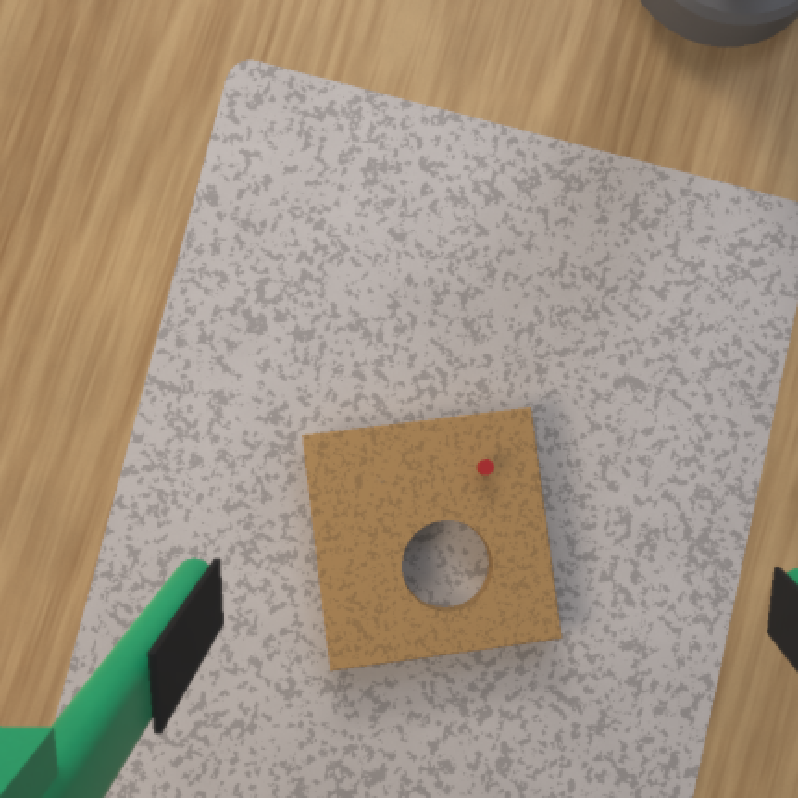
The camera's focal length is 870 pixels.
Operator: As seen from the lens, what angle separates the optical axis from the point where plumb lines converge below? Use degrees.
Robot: 7
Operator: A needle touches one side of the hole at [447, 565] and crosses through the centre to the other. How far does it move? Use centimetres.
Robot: 4
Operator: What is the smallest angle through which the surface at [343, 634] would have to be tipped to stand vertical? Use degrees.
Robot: 90
